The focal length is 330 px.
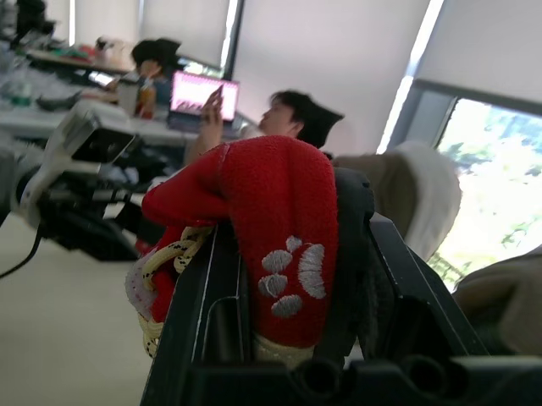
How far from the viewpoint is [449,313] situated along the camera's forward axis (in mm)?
60

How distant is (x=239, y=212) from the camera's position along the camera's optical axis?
2.68 inches

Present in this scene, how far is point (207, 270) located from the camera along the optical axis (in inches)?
2.54

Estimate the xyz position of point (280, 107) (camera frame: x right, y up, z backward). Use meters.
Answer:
(0.031, 0.303, -1.071)

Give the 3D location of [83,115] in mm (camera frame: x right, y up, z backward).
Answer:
(-141, 65, -248)

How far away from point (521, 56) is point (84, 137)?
103.0cm

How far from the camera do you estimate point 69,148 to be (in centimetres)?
25.5

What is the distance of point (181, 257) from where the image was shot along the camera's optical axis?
0.09 m

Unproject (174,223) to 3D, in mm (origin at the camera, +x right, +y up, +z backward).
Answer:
(-24, -5, -80)

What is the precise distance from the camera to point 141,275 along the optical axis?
0.10 metres

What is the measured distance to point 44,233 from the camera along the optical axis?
0.27 m

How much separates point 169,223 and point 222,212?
0.02m

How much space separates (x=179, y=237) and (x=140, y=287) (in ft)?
0.09

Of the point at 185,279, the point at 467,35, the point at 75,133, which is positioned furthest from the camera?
the point at 467,35

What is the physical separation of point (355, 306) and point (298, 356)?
1.6 cm

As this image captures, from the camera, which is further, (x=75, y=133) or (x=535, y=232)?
(x=535, y=232)

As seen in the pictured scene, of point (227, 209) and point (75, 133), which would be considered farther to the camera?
point (75, 133)

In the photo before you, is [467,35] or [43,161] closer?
[43,161]

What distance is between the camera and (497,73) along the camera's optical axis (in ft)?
2.88

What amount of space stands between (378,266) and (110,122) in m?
0.25

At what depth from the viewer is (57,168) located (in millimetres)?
256

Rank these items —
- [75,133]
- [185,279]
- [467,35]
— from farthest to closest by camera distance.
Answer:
1. [467,35]
2. [75,133]
3. [185,279]
